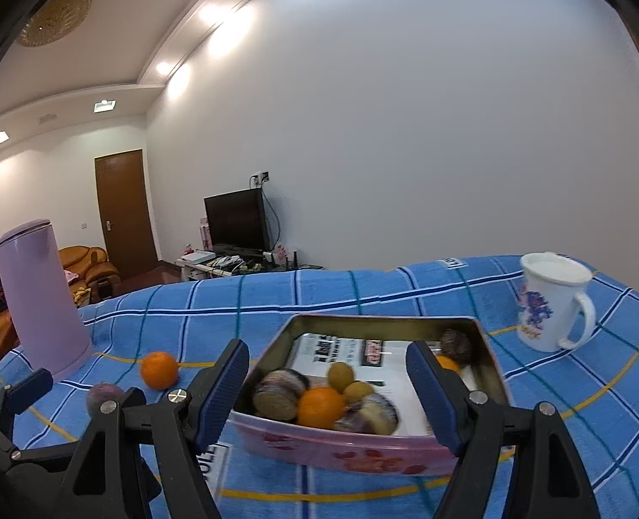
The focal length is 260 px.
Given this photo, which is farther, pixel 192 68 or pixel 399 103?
pixel 192 68

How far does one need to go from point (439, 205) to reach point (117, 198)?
4401mm

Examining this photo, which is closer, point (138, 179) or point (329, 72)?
point (329, 72)

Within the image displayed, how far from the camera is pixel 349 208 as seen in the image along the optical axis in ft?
4.742

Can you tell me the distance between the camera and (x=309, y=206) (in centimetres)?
161.8

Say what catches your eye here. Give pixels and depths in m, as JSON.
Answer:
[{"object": "pink tin", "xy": [344, 446], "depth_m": 0.128}]

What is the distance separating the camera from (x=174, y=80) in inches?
95.78

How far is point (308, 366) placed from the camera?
0.848 ft

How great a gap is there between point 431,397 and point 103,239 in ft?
15.051

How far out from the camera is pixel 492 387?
0.156 meters

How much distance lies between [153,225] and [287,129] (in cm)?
336.0

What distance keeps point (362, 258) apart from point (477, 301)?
1174 mm

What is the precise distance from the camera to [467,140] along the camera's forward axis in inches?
37.46

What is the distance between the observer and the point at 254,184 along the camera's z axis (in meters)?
1.844

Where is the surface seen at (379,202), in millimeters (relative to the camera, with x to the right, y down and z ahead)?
(313, -300, 1320)

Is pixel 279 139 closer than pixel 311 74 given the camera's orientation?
No

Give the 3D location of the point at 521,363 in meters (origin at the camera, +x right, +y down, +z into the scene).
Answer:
(0.216, 0.108, 0.200)

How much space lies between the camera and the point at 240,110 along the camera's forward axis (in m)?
1.788
